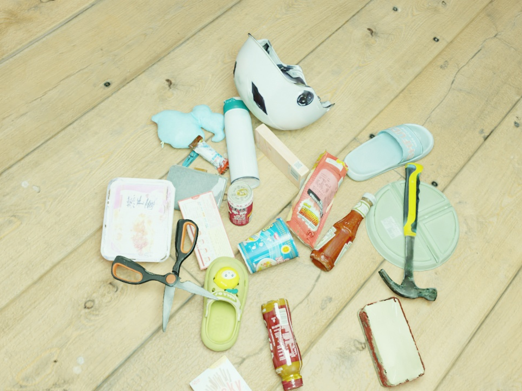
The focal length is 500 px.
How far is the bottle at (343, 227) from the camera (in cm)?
111.6
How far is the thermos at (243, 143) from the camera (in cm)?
116.8
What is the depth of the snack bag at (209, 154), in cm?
115.3
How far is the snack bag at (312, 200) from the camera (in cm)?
111.8
